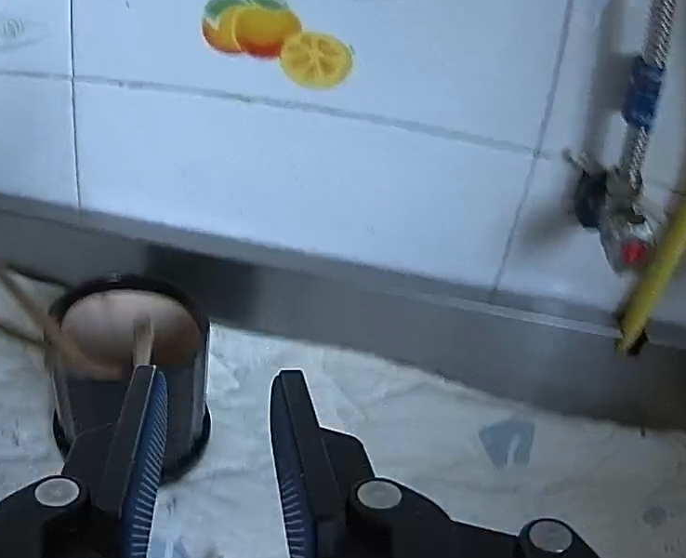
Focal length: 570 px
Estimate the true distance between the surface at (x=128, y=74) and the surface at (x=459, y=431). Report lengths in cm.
35.6 centimeters
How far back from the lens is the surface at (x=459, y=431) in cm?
41.9 centimeters
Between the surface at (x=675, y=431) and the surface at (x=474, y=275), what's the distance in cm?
25.9 centimeters
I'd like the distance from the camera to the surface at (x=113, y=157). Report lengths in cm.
39.7 centimeters
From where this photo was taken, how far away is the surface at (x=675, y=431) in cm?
45.2 centimeters
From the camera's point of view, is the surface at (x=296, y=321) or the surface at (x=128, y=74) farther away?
The surface at (x=296, y=321)
